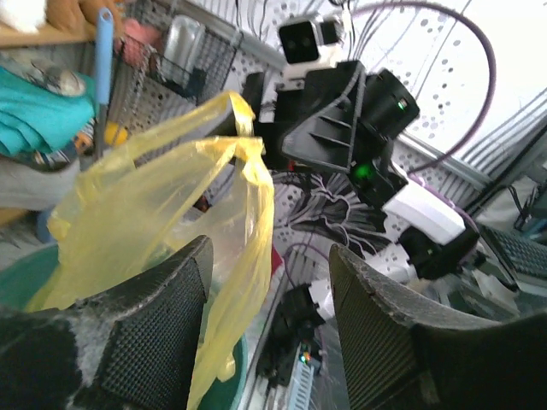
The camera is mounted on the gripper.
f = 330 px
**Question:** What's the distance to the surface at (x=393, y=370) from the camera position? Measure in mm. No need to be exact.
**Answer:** The camera is 69mm from the surface at (x=393, y=370).

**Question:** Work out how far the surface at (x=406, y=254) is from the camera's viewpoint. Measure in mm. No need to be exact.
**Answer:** 597mm from the camera.

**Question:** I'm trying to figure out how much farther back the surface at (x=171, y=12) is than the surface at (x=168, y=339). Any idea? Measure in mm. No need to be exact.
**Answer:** Around 663mm deeper.

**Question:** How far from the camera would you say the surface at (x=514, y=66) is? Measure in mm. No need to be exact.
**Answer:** The surface at (x=514, y=66) sits about 648mm away.

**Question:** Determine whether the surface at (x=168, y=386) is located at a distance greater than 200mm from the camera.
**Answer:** No.

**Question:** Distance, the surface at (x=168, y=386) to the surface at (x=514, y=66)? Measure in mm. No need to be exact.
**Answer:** Best guess: 822mm.

